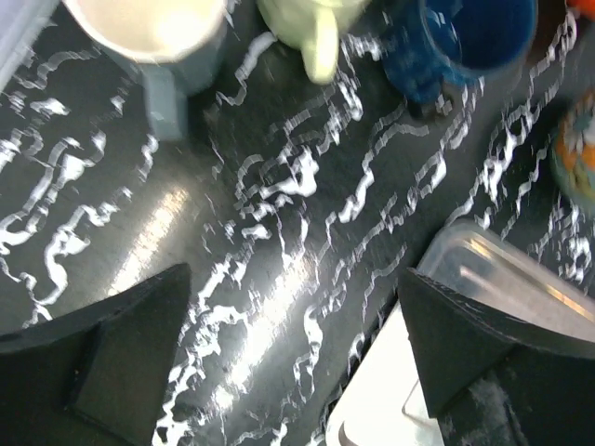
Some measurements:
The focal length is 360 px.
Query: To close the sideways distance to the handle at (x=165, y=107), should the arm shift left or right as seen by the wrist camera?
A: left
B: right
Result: A: left
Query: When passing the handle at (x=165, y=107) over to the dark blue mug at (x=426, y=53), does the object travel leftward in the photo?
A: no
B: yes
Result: A: no
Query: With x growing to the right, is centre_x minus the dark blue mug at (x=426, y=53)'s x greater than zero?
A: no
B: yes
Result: A: no
